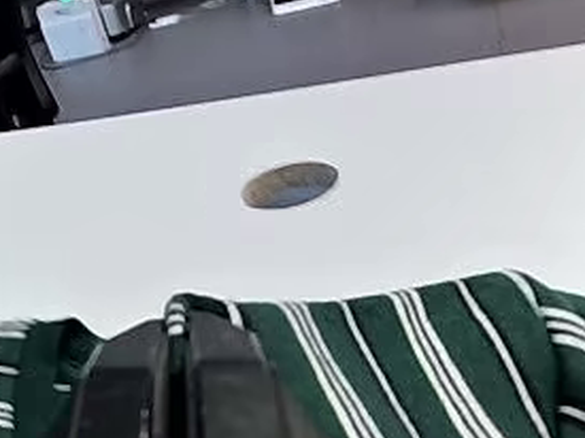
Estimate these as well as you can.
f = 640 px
[INFO] 3D dist the spot at 441,226 to the spot at 318,145: 12.2 cm
[INFO] 3D dist the spot at 20,413 to the spot at 509,328: 18.2 cm
[INFO] 3D dist the spot at 526,334 to the spot at 283,341: 8.1 cm
[INFO] depth to the spot at 535,288: 23.9 cm
[INFO] the spot at 20,413 range from camera: 23.7 cm
[INFO] estimated depth of the spot at 283,341: 23.9 cm
[INFO] farther target (the spot at 318,145, the spot at 509,328): the spot at 318,145
